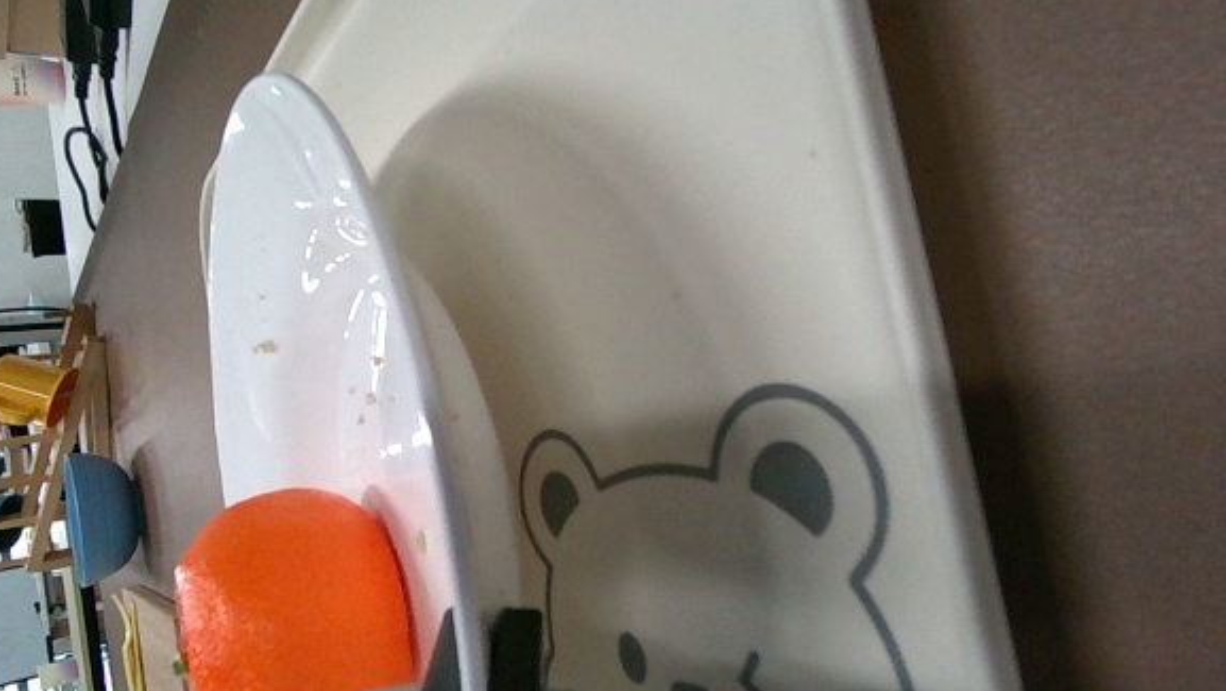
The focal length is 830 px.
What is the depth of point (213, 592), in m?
0.196
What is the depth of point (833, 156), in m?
0.126
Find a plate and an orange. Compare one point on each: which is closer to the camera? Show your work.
Plate: pixel (330, 398), depth ≈ 25.8 cm
Orange: pixel (294, 602), depth ≈ 19.7 cm
Comparison: 19.7 < 25.8
Answer: orange
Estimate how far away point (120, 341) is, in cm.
82.4
